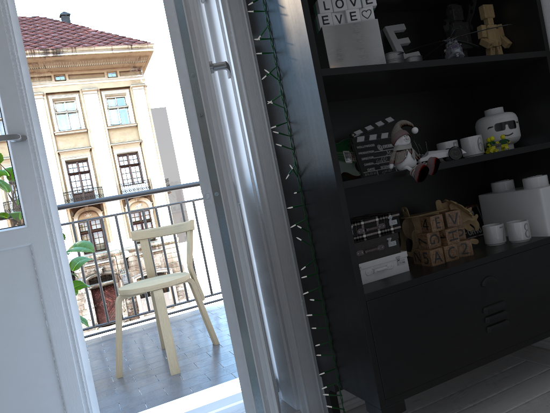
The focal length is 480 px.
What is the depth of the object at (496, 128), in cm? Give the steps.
Endpoints: (475, 128), (520, 128)
Actual span ≈ 16.0 cm
Apparent span = 520 - 475 = 45 px
Distance from the camera = focal length · actual span / apparent span = 480 · 16.0 / 45 = 170.7 cm
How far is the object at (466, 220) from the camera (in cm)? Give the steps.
Endpoints: (413, 218), (479, 228)
Actual span ≈ 25.1 cm
Apparent span = √((479 - 413)² + (228 - 218)²) = 67 px
Distance from the camera = focal length · actual span / apparent span = 480 · 25.1 / 67 = 179.8 cm
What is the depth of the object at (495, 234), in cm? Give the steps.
Endpoints: (492, 223), (496, 245)
Actual span ≈ 7.6 cm
Apparent span = √((496 - 492)² + (245 - 223)²) = 22 px
Distance from the camera = focal length · actual span / apparent span = 480 · 7.6 / 22 = 165.8 cm
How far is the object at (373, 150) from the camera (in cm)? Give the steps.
Endpoints: (373, 123), (373, 175)
Actual span ≈ 17.8 cm
Apparent span = 175 - 123 = 52 px
Distance from the camera = focal length · actual span / apparent span = 480 · 17.8 / 52 = 164.3 cm
